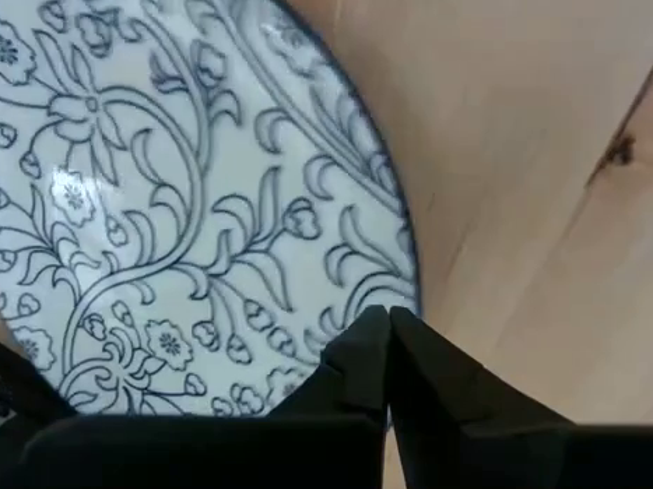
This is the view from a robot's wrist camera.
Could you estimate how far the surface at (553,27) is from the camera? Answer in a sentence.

Along the camera's viewing axis, the surface at (553,27) is 12.5 centimeters out.

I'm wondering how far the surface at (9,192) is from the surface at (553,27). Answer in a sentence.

Going straight from the surface at (553,27) to the surface at (9,192) covers 21.7 centimeters.

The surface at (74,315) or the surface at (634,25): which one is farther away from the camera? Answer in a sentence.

Checking the surface at (74,315) against the surface at (634,25), the farther from the camera turns out to be the surface at (74,315).

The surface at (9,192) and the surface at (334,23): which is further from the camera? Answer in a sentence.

Depth comparison of the surface at (9,192) and the surface at (334,23): the farther is the surface at (9,192).

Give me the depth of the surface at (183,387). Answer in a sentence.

From the lens, the surface at (183,387) is about 19.7 centimeters away.

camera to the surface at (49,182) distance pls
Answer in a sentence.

The surface at (49,182) appears at a camera distance of 19.3 centimeters.

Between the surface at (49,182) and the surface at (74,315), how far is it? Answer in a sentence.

The Euclidean distance from the surface at (74,315) to the surface at (49,182) measures 6.1 centimeters.

